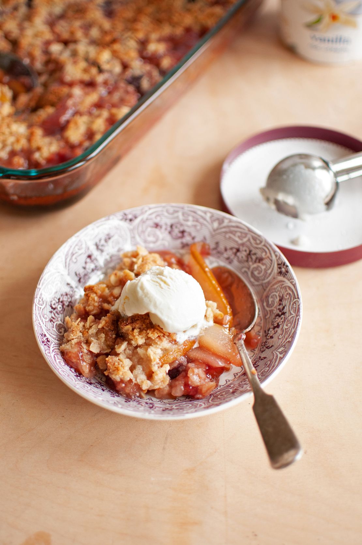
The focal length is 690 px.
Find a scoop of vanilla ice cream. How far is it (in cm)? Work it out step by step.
Pixel: (164, 299)
Edges: (122, 291), (205, 306)
Apparent size = √((205 − 122)² + (306 − 291)²) = 84 px
Actual size ≈ 4.8 cm
Depth = focal length × actual size ÷ apparent size = 690 × 4.8 ÷ 84 = 39.4 cm
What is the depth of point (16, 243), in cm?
50.4
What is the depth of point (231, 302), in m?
0.446
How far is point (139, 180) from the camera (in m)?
0.554
